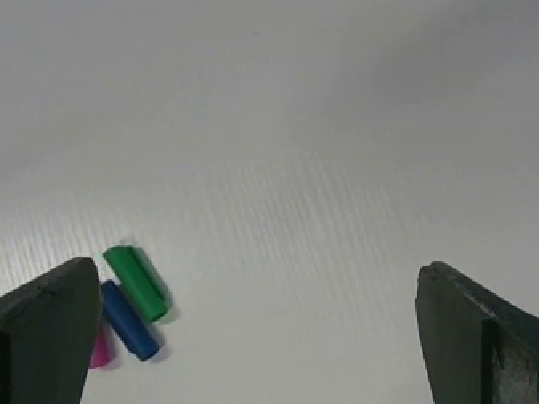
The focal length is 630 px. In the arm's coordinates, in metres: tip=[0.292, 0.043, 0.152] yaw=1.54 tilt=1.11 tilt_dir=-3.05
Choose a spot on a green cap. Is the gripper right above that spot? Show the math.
Green cap: pixel (137, 281)
Where the gripper would land: (353, 301)
Offset right in the image ≈ -0.102 m
Offset up in the image ≈ 0.010 m
Image right, in the arm's axes = (cos(yaw), sin(yaw)) = (cos(1.54), sin(1.54)) = (0.031, 1.000)
Image up, in the arm's axes = (-sin(yaw), cos(yaw)) = (-1.000, 0.031)
Move = offset right * image right + offset up * image up = -0.102 * (0.031, 1.000) + 0.010 * (-1.000, 0.031) = (-0.013, -0.102) m
Target = tip + move = (0.292, 0.043) + (-0.013, -0.102) = (0.279, -0.059) m
Distance to move = sqrt((-0.013)^2 + (-0.102)^2) = 0.103 m
Lined up (within 0.02 m)? 0.103 >= 0.02, so no
